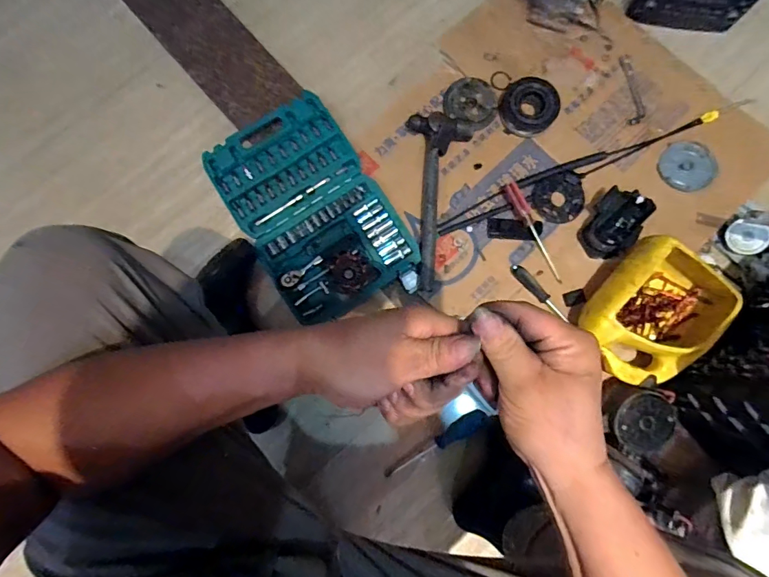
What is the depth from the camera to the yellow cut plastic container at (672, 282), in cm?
71.4
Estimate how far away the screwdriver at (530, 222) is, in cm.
79.4
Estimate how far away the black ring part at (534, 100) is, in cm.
82.9
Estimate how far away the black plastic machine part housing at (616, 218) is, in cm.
77.3
